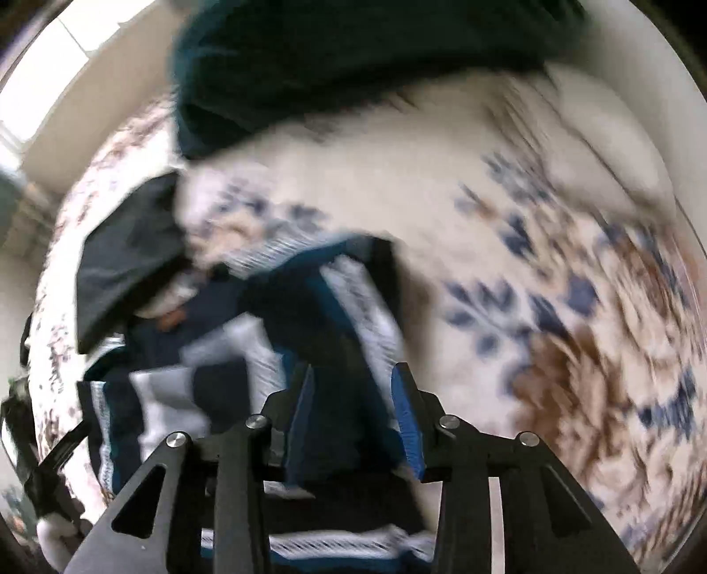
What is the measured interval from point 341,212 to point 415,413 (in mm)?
240

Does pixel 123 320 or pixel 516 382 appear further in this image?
pixel 123 320

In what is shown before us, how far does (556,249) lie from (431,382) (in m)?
0.19

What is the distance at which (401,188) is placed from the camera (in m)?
0.28

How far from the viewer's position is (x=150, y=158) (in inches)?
18.13

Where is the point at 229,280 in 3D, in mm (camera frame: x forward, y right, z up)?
(275, -128, 18)

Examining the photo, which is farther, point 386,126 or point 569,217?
point 386,126

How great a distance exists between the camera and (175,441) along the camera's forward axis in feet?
0.20

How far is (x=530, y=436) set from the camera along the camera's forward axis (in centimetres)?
6.4

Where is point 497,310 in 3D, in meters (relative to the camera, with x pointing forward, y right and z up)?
(0.219, 0.130, -0.011)

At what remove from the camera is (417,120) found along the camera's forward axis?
313mm

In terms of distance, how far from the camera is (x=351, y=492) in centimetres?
17.8

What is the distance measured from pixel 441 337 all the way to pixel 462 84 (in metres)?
0.42

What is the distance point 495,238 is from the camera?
0.793 ft

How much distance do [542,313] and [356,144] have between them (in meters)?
0.29

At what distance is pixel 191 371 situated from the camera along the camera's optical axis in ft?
0.81

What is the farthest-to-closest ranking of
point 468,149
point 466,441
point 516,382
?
1. point 468,149
2. point 516,382
3. point 466,441

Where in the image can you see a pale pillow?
(605, 145)
